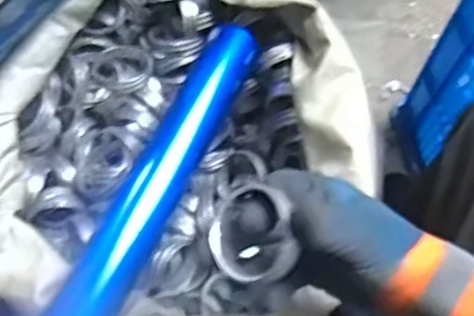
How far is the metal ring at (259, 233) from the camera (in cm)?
39.6
